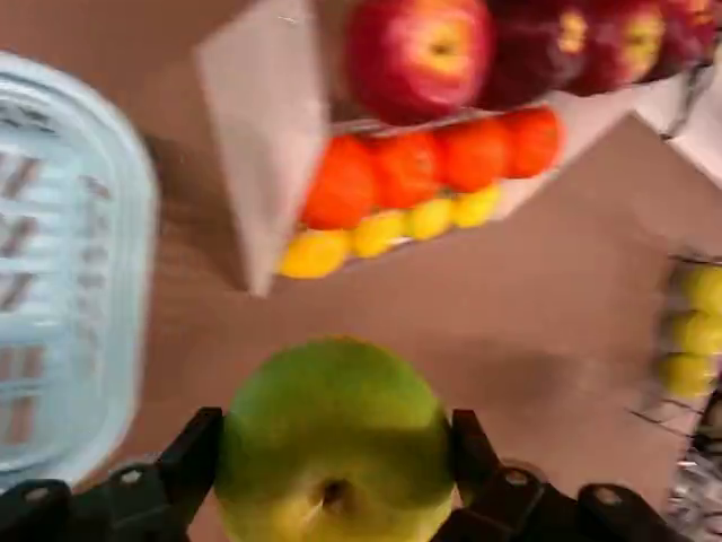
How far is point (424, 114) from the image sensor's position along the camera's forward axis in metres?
0.240

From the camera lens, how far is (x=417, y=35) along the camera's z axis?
215 millimetres

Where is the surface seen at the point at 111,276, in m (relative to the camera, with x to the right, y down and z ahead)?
(-0.141, -0.001, 0.244)

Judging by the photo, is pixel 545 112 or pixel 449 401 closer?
pixel 545 112

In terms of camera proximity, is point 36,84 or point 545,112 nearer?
point 36,84

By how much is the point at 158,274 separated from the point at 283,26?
26.9cm

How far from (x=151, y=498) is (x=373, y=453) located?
0.057 m

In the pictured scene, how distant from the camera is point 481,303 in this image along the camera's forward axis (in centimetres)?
67.0

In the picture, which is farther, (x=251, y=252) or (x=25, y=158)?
(x=251, y=252)

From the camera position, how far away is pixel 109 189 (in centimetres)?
24.0

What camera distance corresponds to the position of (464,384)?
2.289ft

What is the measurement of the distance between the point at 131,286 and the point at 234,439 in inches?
5.80

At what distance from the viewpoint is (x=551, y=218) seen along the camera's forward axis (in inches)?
28.02

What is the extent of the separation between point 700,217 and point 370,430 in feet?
3.902

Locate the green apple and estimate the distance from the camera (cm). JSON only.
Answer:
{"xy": [336, 440], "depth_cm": 12.2}

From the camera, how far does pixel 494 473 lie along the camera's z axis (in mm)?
102

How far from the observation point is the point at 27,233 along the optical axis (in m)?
0.352

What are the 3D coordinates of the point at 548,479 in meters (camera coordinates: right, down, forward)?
(0.396, 0.431, 0.926)
